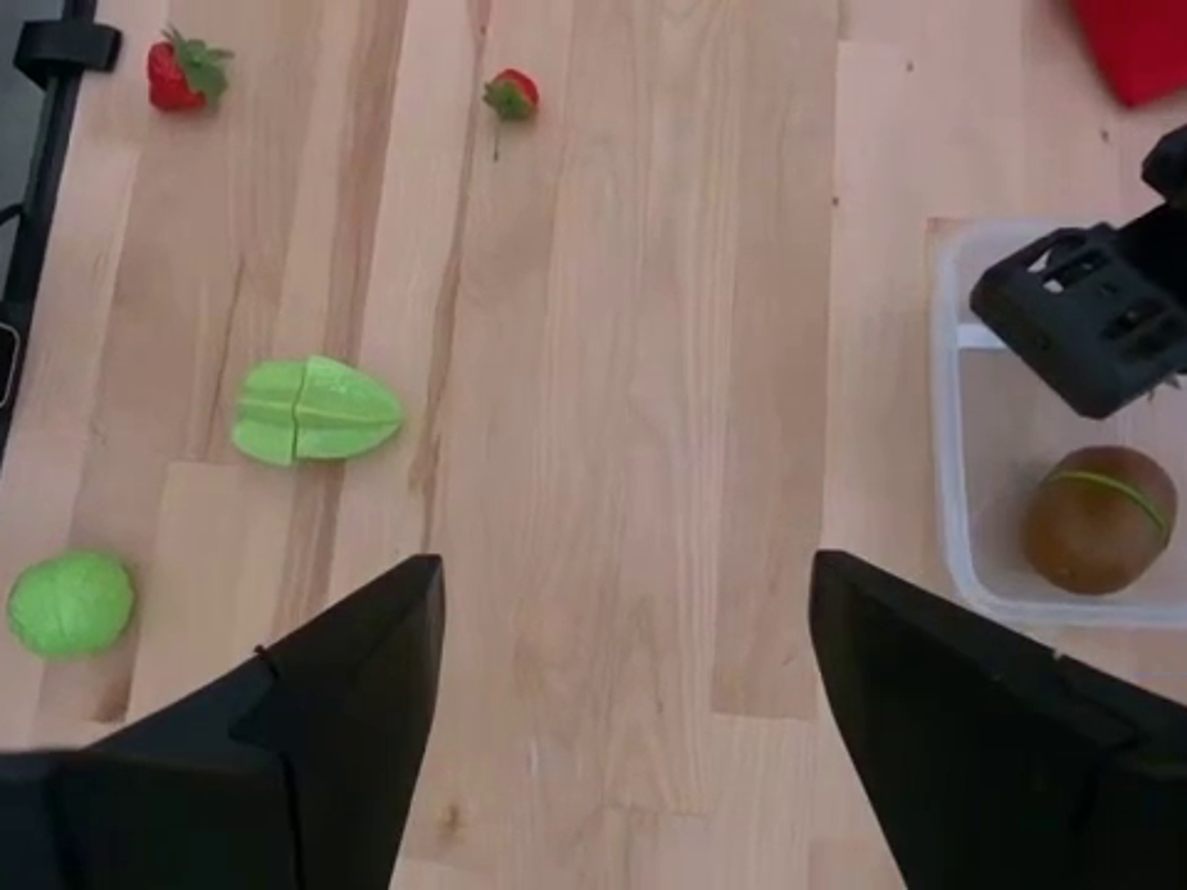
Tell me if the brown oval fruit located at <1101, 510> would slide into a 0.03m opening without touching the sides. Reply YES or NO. NO
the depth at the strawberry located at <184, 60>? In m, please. 0.42m
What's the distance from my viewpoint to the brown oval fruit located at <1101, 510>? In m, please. 0.32m
